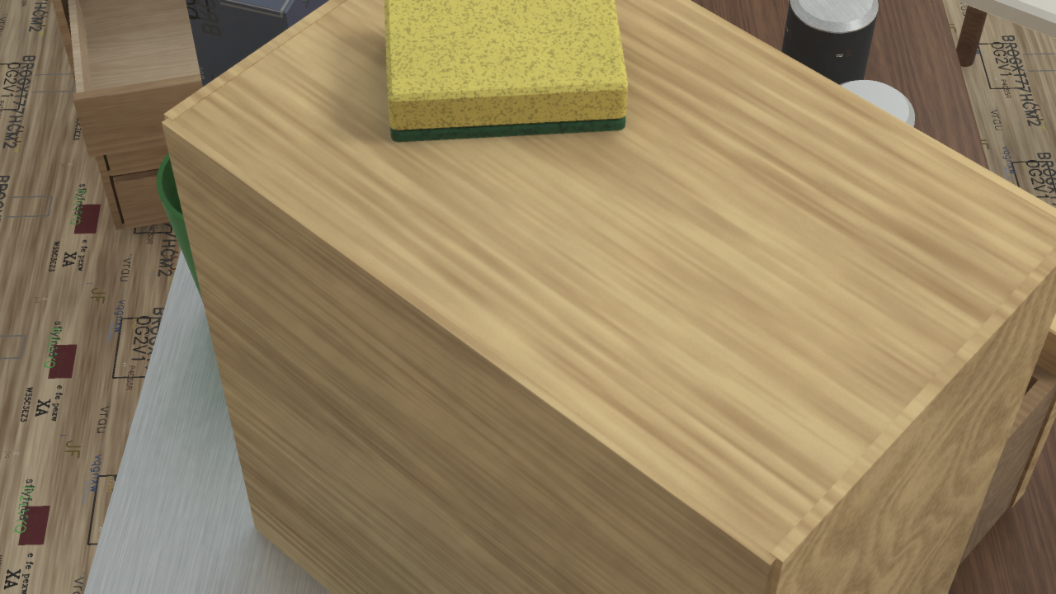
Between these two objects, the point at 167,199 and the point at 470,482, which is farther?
the point at 167,199

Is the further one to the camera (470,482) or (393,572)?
(393,572)

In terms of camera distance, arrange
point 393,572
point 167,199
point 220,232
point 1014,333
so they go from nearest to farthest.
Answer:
point 1014,333, point 220,232, point 393,572, point 167,199

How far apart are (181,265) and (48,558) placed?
3.059ft

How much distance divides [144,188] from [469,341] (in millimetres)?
1577

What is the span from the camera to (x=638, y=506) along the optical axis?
617 millimetres

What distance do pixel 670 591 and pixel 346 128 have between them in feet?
0.750

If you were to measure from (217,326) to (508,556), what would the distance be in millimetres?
184

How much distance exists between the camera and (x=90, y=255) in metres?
2.172

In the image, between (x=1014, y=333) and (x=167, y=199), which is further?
(x=167, y=199)

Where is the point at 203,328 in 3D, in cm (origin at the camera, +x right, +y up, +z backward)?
(-19.6, -1.9, -104.1)

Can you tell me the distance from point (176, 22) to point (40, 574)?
644mm

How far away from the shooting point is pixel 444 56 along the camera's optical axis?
694 mm

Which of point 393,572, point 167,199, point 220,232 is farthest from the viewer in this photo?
point 167,199

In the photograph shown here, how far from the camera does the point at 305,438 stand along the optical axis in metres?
0.812

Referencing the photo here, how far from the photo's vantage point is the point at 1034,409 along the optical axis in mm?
851

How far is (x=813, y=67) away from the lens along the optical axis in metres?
1.043

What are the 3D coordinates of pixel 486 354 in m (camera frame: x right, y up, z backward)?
(-0.015, -0.021, -0.631)

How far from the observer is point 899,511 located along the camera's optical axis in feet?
2.232

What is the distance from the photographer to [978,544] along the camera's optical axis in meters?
0.947

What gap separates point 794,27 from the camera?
3.393ft

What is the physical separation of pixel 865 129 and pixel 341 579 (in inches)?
14.81

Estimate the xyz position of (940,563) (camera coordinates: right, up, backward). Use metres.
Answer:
(0.197, -0.127, -0.820)
